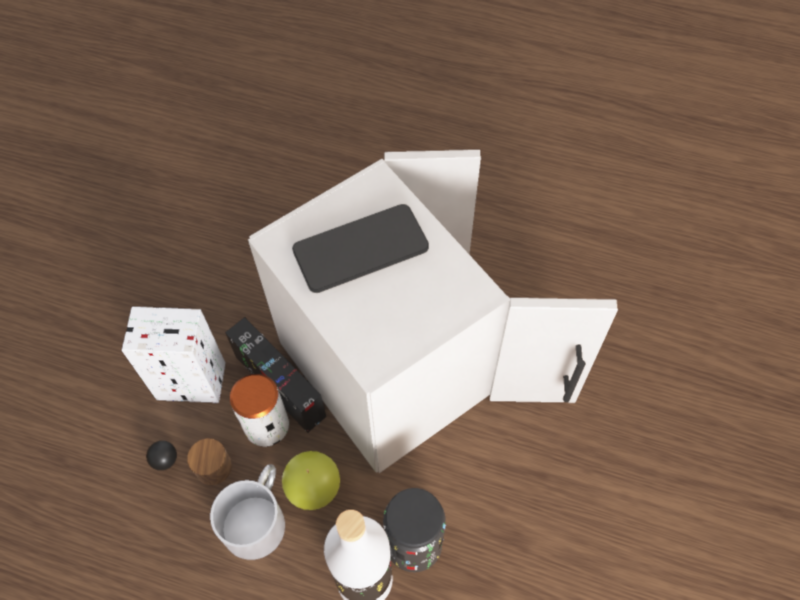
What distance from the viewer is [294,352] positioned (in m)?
1.242

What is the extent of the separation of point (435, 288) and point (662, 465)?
0.465 m

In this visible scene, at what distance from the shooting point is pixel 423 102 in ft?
5.078

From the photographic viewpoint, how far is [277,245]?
104.7 cm

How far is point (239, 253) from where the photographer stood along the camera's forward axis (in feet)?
4.574

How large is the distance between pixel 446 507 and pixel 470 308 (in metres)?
0.339

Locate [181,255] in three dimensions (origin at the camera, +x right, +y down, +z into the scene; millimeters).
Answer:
(-363, -74, 1394)

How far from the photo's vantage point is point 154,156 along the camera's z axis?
4.903ft

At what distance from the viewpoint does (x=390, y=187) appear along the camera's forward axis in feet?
3.571

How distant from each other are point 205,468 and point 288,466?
0.117 meters

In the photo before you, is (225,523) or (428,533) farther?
(225,523)

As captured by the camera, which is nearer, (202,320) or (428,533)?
(428,533)

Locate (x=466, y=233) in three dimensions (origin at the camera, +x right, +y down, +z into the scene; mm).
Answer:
(101, -101, 1269)

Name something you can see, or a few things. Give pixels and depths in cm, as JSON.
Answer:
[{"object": "can", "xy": [259, 409], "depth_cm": 113.1}, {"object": "bottle", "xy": [359, 557], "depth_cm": 93.2}]

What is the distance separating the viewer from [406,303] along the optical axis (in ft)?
3.300

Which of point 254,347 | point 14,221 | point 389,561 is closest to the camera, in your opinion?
point 389,561

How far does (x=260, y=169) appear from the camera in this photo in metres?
1.478

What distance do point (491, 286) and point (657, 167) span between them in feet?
1.993
